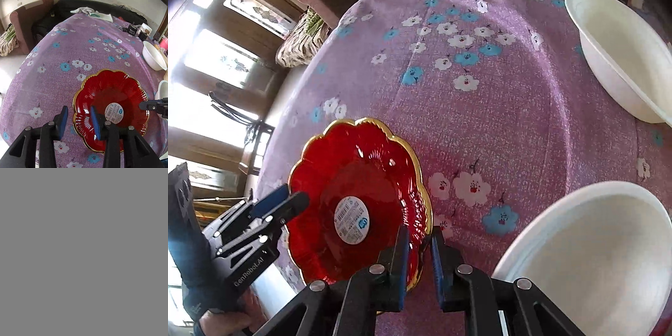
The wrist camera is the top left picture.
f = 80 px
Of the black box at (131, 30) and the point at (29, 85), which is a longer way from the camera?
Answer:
black box at (131, 30)
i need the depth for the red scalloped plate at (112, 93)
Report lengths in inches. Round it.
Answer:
6
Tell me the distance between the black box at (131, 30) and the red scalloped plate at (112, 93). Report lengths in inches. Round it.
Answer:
17
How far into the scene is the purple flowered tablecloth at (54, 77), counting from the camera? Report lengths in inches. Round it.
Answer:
6
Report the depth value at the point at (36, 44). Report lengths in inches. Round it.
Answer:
44
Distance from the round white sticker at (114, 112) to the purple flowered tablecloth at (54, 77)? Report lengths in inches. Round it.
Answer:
6
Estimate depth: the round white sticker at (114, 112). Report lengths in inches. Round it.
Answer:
6
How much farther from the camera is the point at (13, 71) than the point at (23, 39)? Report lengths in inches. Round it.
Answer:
6
